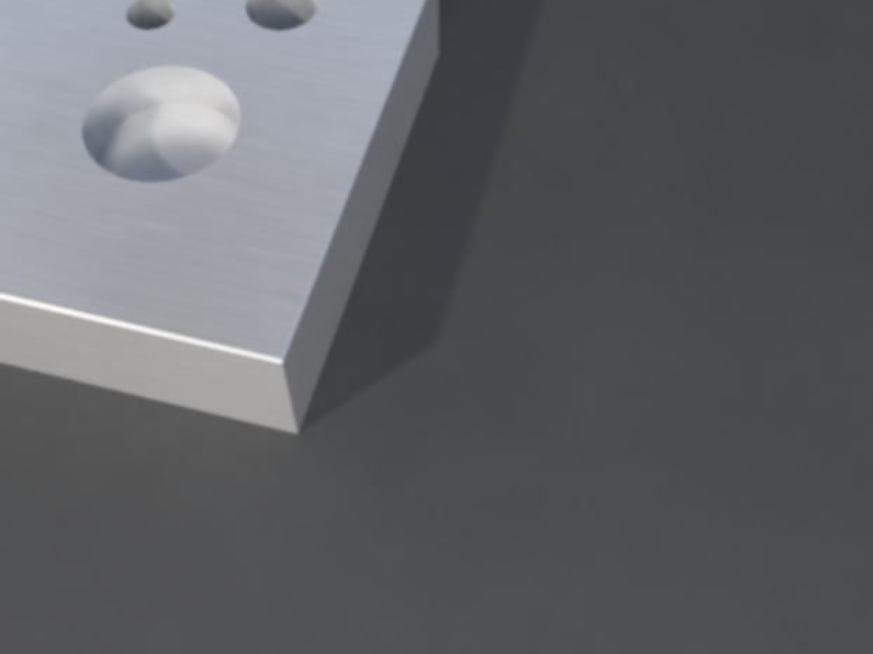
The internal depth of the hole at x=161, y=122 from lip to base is 1.4cm.
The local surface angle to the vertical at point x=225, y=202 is 90 degrees.
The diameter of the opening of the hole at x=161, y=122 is 3.9cm.
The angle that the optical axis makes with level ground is 58 degrees.
